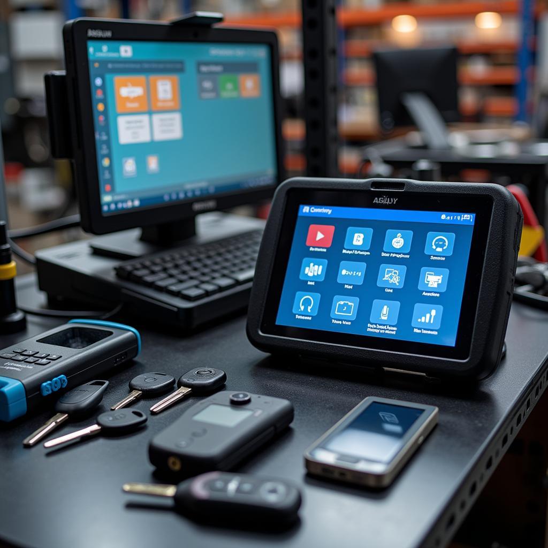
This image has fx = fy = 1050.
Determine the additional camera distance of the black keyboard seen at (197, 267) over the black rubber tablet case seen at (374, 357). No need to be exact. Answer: 0.24 m
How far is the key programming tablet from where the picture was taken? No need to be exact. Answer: 1.07 m
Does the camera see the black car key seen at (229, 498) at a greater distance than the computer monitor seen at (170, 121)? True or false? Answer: False
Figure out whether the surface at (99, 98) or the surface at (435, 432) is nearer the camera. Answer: The surface at (435, 432)
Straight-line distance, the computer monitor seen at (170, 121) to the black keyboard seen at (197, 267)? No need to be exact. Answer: 0.21 m
